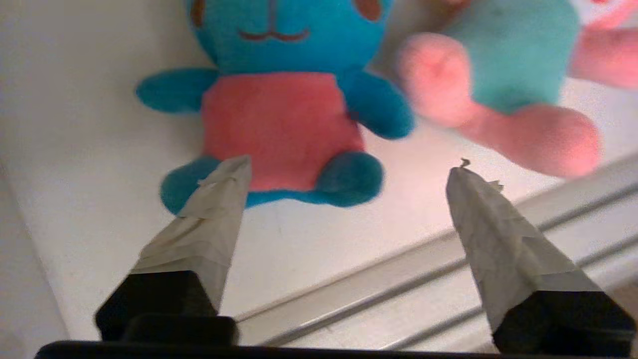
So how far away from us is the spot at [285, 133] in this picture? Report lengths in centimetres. 17.9 cm.
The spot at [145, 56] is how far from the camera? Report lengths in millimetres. 224 mm.
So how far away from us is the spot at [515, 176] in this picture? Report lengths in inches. 9.9 in.
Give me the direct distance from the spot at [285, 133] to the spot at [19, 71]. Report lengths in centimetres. 18.6 cm.
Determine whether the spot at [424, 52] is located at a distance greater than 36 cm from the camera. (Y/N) N.
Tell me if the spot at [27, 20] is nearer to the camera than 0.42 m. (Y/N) Y.
